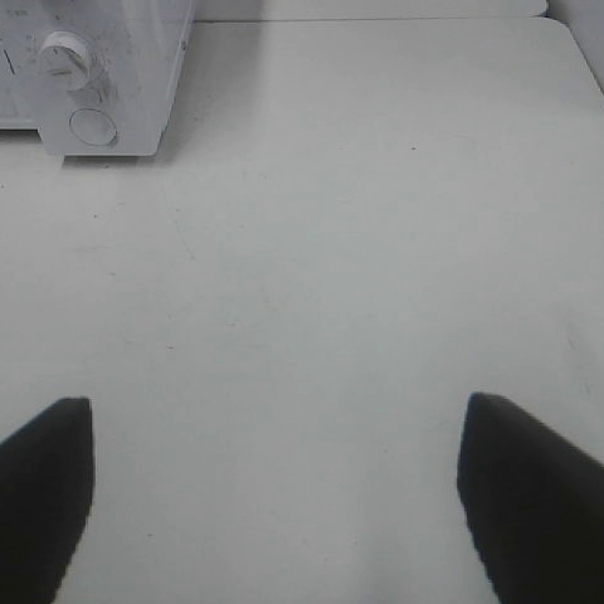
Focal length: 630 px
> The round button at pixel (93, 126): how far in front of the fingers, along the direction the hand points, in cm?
41.5 cm
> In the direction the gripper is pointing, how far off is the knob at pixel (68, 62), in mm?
367 mm
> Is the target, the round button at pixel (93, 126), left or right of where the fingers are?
left
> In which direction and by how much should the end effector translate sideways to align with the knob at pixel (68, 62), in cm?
left 13.7 cm
